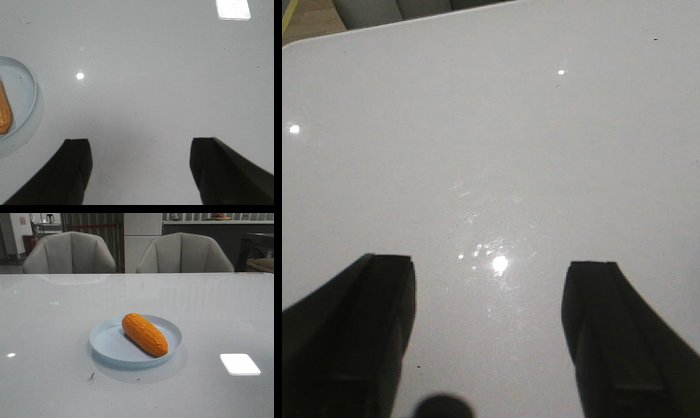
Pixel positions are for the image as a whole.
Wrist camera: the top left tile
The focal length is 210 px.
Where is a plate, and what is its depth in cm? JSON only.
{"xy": [21, 91], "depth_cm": 41.4}
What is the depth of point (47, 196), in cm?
7.3
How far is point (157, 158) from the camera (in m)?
0.37
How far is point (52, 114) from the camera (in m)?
0.40
